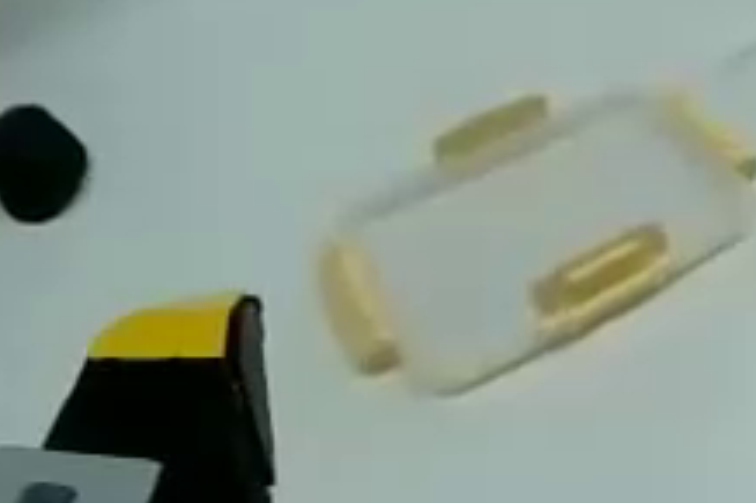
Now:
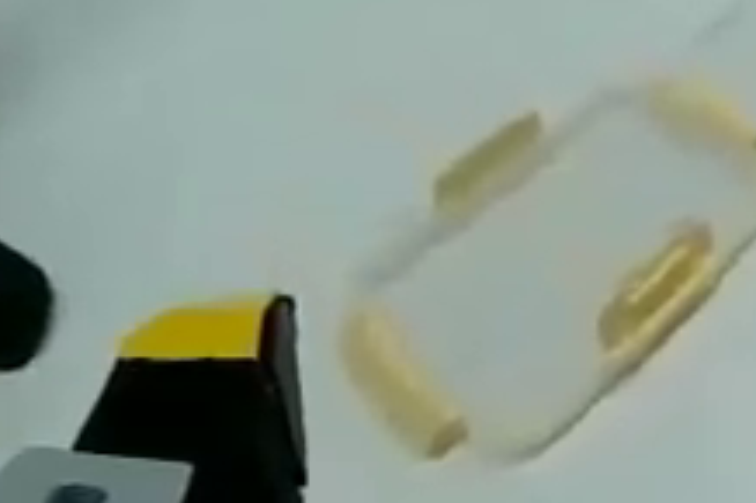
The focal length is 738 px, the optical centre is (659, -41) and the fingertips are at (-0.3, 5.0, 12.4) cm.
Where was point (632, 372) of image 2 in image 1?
[567, 344]
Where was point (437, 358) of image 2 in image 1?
[395, 296]
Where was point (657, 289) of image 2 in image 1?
[599, 274]
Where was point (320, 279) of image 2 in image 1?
[313, 212]
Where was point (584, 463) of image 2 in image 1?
[508, 410]
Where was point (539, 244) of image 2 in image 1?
[515, 214]
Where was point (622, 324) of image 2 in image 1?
[560, 298]
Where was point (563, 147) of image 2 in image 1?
[565, 134]
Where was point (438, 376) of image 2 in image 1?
[391, 309]
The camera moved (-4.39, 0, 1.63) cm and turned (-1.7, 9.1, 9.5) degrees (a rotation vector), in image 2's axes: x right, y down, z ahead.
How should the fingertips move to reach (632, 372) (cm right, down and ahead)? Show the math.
Same point in image 1: (567, 344)
Lens distortion: significant, but it mostly cancels in the depth
Corrected for the turn = (567, 344) rotated by (1.7, -9.1, -9.5) degrees = (512, 346)
Parallax in x = 512 - 632 = -120 px
Pixels from centre = 512 - 659 = -147 px
Depth = (focal length * move right - pixels from centre * move ahead) / parallax = (738 * (-4.39) - (-147) * 1.63) / (-120) = (-3239.82 - (-239.61)) / (-120) = -3000.21 / (-120) = 25.0 cm
Right of the camera ≈ -1.0 cm
Down from the camera ≈ 15.8 cm
From the fingertips = (right, down, depth) - fingertips = (-1.0, 15.8, 25.0) - (-0.3, 5.0, 12.4) = (-0.7, 10.8, 12.6) cm
Between the fingers? no
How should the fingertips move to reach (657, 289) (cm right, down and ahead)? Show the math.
Same point in image 1: (599, 274)
Lens distortion: significant, but it mostly cancels in the depth
Corrected for the turn = (599, 274) rotated by (1.7, -9.1, -9.5) degrees = (533, 270)
Parallax in x = 533 - 657 = -124 px
Pixels from centre = 533 - 659 = -126 px
Depth = (focal length * move right - pixels from centre * move ahead) / parallax = (738 * (-4.39) - (-126) * 1.63) / (-124) = (-3239.82 - (-205.38)) / (-124) = -3034.44 / (-124) = 24.5 cm
Right of the camera ≈ -0.1 cm
Down from the camera ≈ 11.8 cm
From the fingertips = (right, down, depth) - fingertips = (-0.1, 11.8, 24.5) - (-0.3, 5.0, 12.4) = (0.2, 6.8, 12.1) cm
Between the fingers? no
